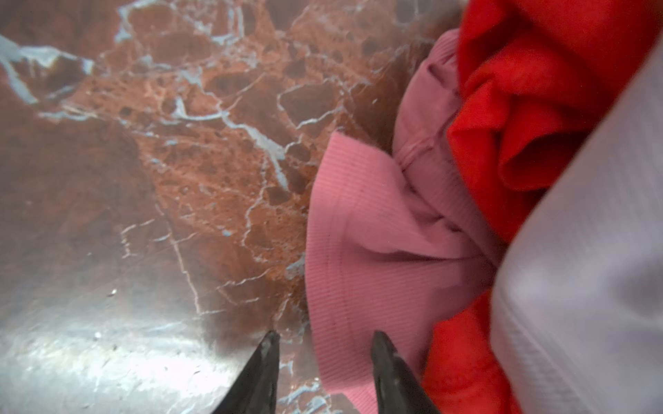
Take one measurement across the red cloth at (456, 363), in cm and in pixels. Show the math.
Actual size ≈ 2.5 cm
Opposite edges: (424, 372), (493, 354)
Size in the image = √((493 − 424)² + (372 − 354)²) = 71 px
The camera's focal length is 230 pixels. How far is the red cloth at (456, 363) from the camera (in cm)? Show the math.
Distance = focal length × actual size ÷ size in the image = 230 × 2.5 ÷ 71 = 8.1 cm
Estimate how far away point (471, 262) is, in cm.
9.7
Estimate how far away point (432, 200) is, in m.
0.093
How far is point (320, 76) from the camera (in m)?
0.103
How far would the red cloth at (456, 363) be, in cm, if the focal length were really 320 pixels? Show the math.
Distance = focal length × actual size ÷ size in the image = 320 × 2.5 ÷ 71 = 11.3 cm
